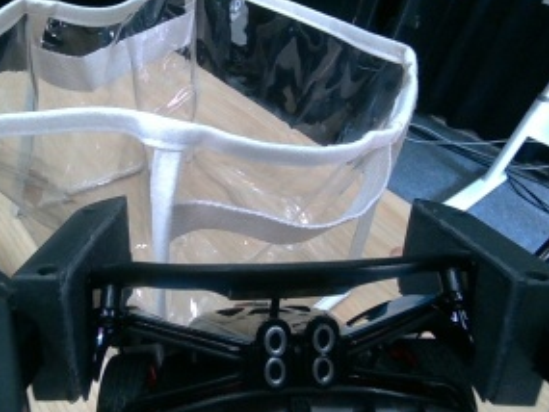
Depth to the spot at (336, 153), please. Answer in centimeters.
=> 17.1 cm
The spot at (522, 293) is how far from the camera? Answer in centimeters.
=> 7.3 cm
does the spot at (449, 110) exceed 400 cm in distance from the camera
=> no
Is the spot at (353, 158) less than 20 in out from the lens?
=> yes
